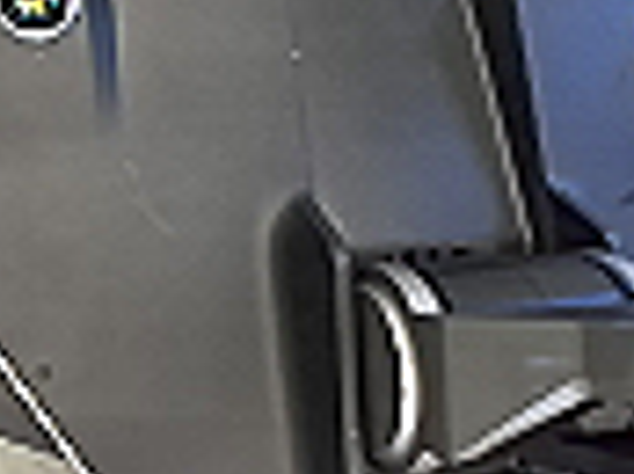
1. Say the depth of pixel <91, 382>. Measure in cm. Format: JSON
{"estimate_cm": 38.7}
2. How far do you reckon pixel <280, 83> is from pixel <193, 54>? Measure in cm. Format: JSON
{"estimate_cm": 6.3}
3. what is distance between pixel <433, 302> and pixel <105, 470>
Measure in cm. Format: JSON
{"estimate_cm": 21.6}
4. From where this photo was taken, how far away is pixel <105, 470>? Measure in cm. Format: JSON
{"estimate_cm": 37.8}
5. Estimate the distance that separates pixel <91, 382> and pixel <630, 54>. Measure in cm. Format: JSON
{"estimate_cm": 50.6}
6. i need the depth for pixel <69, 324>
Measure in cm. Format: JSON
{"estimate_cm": 39.1}
